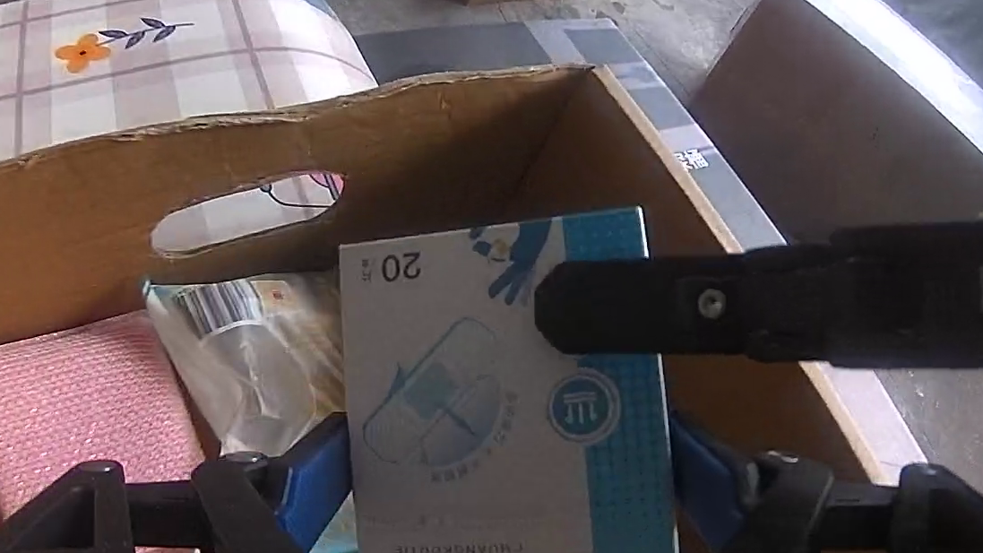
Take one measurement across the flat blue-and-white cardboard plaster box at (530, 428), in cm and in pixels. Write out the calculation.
Actual size ~ 6.2 cm
Opposite edges: (348, 444), (668, 416)
Apparent size = sqrt((668 - 348)**2 + (444 - 416)**2) = 321 px
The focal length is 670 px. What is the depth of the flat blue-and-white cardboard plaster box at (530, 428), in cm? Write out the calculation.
Depth = focal length * actual size / apparent size = 670 * 6.2 / 321 = 12.9 cm
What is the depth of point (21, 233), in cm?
17.4
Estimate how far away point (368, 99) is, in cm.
22.1
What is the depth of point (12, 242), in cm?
17.5
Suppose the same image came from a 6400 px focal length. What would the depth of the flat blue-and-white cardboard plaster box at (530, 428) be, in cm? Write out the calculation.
Depth = focal length * actual size / apparent size = 6400 * 6.2 / 321 = 123.6 cm
